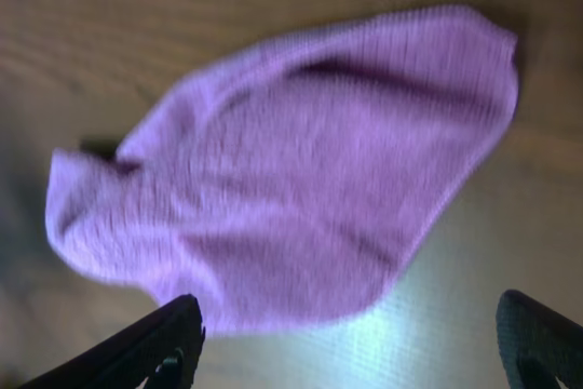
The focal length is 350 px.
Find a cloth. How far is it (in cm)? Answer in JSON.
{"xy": [262, 203], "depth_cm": 20.7}
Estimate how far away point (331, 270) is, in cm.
20.6
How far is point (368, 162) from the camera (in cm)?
18.6
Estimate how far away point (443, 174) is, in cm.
18.0
